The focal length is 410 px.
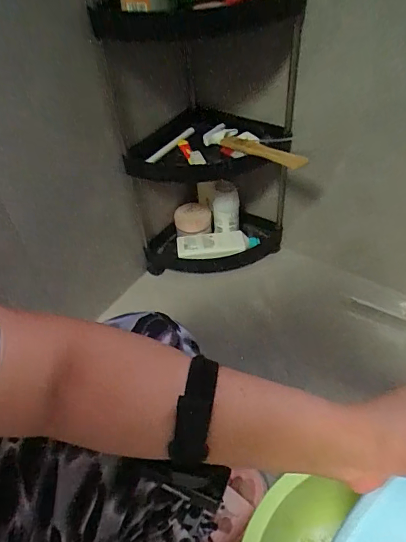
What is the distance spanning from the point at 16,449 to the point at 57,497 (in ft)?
0.171

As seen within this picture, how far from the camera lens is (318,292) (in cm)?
101.6

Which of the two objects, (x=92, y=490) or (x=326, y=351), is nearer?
(x=92, y=490)

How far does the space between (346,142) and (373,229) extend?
8.49 inches

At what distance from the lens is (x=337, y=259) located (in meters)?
0.988

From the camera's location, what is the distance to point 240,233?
102.0 cm

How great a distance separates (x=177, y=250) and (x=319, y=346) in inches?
16.96

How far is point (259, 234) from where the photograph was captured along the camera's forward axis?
1.028 m

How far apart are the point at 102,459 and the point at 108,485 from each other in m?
0.023

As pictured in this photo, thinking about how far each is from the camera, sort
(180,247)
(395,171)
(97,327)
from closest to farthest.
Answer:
(97,327) < (395,171) < (180,247)

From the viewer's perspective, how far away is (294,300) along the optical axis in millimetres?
1039

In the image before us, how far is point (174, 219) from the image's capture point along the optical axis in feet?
3.367

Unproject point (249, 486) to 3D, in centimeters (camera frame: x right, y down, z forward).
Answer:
(7.5, 35.1, 66.7)

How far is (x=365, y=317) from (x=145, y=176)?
601mm

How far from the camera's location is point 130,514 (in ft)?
1.163

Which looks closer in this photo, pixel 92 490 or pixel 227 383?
pixel 227 383

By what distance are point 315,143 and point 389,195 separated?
198 millimetres

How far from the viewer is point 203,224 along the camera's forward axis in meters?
1.015

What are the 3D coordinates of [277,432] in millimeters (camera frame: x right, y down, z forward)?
(52, 112, 285)

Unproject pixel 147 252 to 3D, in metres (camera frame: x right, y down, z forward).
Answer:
(-0.138, -0.045, 1.019)

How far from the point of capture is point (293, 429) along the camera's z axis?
284 mm

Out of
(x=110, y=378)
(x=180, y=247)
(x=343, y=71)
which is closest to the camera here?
(x=110, y=378)

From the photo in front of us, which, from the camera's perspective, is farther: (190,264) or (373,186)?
(190,264)
